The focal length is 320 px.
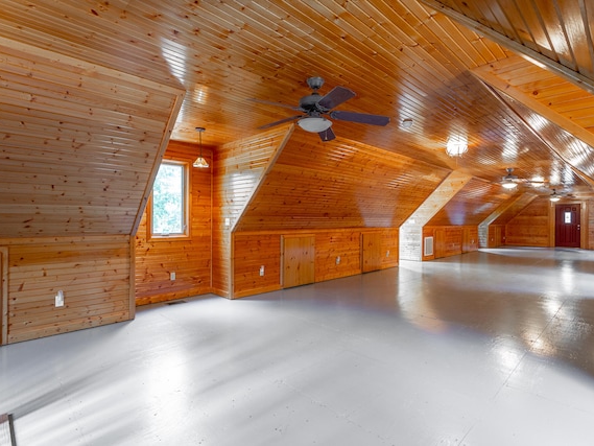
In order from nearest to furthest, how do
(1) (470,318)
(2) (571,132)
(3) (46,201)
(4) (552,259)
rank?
1. (2) (571,132)
2. (3) (46,201)
3. (1) (470,318)
4. (4) (552,259)

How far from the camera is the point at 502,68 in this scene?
2.78 m

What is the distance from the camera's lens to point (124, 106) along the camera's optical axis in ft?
10.1

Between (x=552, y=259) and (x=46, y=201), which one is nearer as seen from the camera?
(x=46, y=201)

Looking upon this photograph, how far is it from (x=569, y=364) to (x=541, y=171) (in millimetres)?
6546

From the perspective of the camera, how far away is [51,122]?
115 inches

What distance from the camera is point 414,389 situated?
2.62m

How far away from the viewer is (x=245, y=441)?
2024 millimetres

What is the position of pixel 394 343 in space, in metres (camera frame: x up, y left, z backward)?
(-1.38, -1.12, -3.61)

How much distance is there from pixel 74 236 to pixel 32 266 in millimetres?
539

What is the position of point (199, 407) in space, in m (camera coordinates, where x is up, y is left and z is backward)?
(-1.39, 0.73, -2.39)

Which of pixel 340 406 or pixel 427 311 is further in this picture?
pixel 427 311

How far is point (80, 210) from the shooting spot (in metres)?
3.88

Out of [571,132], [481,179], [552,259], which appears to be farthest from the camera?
[552,259]

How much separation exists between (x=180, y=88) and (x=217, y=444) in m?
3.05

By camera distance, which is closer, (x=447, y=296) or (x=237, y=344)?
(x=237, y=344)

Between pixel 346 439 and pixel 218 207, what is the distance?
14.8 feet

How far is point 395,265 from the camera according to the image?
30.9 feet

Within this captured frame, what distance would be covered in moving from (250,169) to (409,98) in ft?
8.47

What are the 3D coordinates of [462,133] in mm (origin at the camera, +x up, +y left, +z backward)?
(1360, -2516, -4735)

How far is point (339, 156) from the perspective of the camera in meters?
5.20

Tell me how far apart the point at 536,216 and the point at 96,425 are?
60.4 ft

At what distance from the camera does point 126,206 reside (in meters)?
4.12
